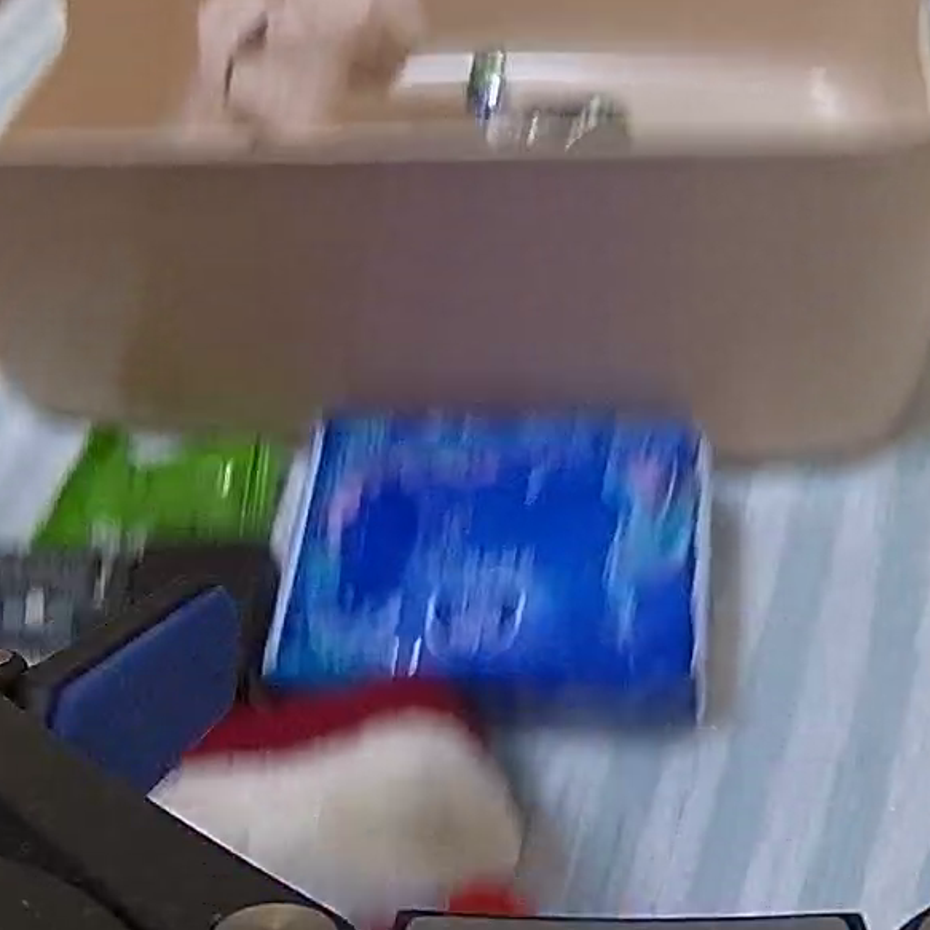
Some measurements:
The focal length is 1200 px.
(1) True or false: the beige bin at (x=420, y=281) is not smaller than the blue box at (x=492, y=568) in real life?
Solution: True.
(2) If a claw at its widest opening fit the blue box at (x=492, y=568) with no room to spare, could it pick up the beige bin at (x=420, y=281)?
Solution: No.
